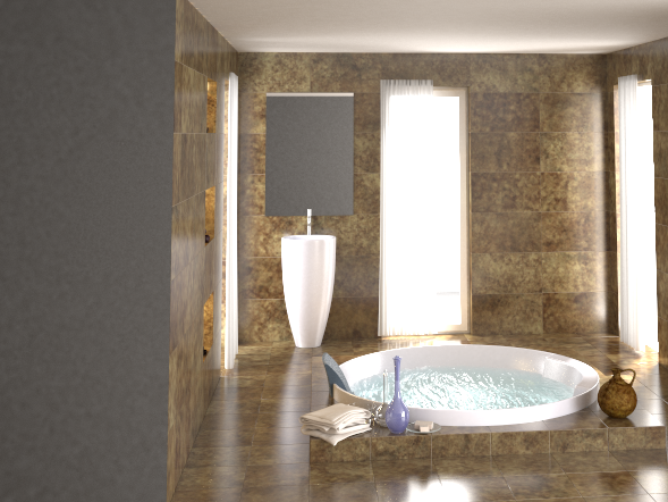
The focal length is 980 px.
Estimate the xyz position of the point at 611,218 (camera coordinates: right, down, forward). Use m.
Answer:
(2.49, -0.27, 8.77)

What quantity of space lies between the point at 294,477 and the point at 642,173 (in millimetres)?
4568

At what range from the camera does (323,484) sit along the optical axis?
5381 millimetres

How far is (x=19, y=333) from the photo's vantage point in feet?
16.4

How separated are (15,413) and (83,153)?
124 cm

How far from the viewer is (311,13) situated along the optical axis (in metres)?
5.76

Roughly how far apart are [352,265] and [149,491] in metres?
4.01

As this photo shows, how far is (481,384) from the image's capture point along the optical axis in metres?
6.93

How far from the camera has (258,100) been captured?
865cm

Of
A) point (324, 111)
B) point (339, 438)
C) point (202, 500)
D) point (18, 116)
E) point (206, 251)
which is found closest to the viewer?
point (18, 116)

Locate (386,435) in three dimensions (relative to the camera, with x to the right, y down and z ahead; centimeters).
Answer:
(30, 99, 573)

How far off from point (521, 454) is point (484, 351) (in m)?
1.81

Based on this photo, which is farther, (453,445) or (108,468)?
(453,445)

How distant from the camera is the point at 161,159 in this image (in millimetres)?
4900

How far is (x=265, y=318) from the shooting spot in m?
8.87

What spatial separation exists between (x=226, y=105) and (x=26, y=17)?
12.1 ft

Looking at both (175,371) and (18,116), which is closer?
(18,116)

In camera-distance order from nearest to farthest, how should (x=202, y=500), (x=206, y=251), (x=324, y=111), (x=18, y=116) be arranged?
(x=18, y=116) < (x=202, y=500) < (x=206, y=251) < (x=324, y=111)

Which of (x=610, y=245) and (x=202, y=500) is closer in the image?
(x=202, y=500)

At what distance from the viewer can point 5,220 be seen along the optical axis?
16.1 ft

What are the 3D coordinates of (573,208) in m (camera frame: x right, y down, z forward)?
(2.15, -0.37, 8.81)

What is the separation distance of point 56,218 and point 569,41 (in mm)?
4332

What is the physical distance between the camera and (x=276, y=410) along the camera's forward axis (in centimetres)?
675
